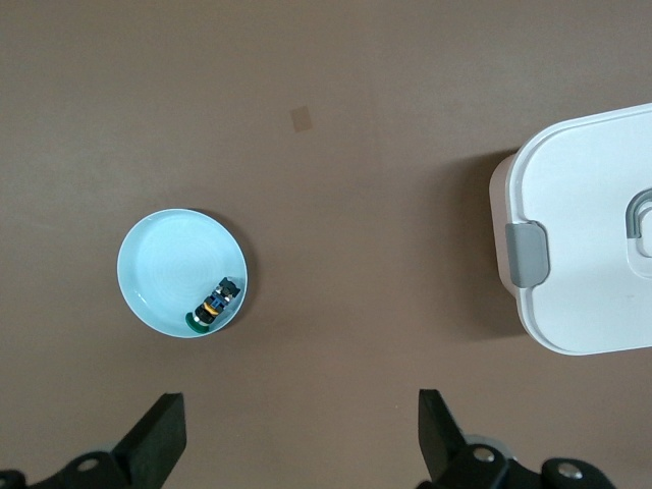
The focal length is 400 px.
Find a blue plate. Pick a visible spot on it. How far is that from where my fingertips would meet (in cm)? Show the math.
Where the fingertips would meet: pixel (304, 398), depth ≈ 16.4 cm
Blue plate: pixel (177, 254), depth ≈ 56.5 cm
Ahead = object depth − fingertip depth = 56.5 − 16.4 = 40.1 cm
Right of the fingertips ≈ -20.7 cm
Down from the fingertips ≈ -5.5 cm
Straight-line distance = √(ahead² + right² + down²) = √(40.1² + (-20.7)² + (-5.5)²) = 45.5 cm
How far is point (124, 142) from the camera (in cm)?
54.3
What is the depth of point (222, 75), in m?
0.52
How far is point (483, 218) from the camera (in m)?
0.54
